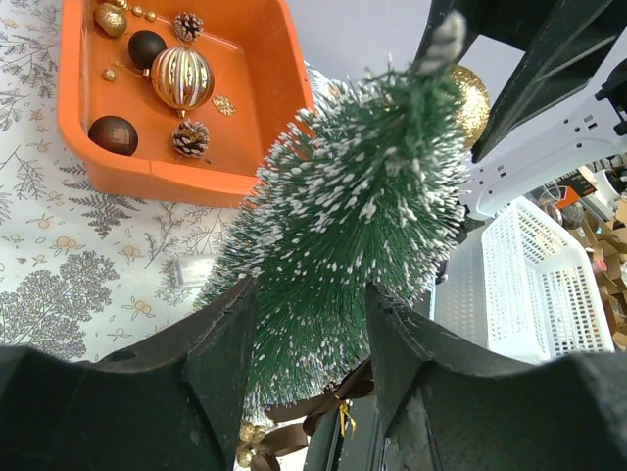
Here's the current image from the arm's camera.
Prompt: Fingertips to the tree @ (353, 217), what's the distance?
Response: 36 mm

